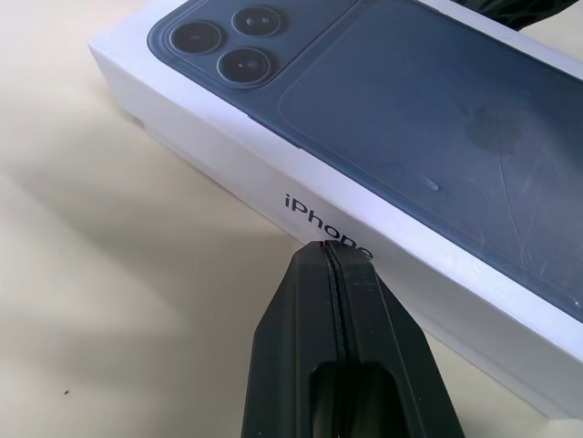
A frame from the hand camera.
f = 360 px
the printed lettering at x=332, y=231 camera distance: 0.092 m.
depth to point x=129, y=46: 0.100 m.
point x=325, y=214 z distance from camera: 0.088 m.
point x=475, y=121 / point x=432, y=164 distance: 0.021 m.
